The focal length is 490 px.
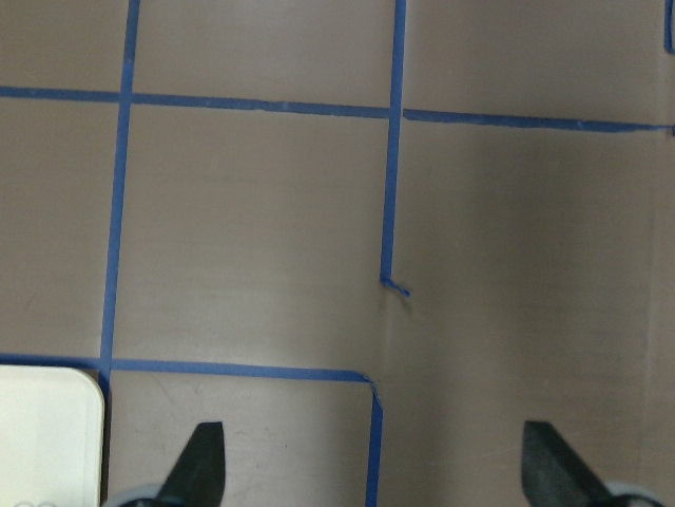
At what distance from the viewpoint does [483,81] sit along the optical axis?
0.44 meters

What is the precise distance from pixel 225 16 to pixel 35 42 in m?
0.17

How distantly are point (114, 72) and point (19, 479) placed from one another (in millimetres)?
368

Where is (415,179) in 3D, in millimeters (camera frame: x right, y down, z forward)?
(67, -69, 439)

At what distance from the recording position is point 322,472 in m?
0.43

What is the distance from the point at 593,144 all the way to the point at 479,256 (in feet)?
0.48

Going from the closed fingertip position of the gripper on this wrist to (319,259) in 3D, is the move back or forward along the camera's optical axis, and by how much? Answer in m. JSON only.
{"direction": "forward", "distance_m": 0.275}

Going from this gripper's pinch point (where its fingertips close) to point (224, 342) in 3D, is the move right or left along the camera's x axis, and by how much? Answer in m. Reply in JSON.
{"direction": "left", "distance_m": 0.115}

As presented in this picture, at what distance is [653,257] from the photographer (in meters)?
0.44

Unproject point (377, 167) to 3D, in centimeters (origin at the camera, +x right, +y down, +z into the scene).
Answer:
(3.3, -7.9, 43.9)

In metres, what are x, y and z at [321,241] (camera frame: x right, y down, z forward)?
(-0.017, -0.013, 0.436)

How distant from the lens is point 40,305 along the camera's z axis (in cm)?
43.0

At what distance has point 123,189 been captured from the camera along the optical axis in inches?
17.10

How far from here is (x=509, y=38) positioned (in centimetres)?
44.5

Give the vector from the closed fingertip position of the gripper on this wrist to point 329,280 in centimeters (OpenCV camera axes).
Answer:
(-2.2, -3.5, 27.4)

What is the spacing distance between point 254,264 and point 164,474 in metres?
0.20

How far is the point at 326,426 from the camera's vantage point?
431 mm

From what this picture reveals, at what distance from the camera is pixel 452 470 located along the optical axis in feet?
1.42

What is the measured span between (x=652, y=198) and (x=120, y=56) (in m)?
0.50

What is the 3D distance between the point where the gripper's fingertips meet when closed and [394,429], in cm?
29.0

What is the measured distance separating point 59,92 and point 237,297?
244mm

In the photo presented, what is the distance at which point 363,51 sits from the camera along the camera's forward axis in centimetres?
44.3
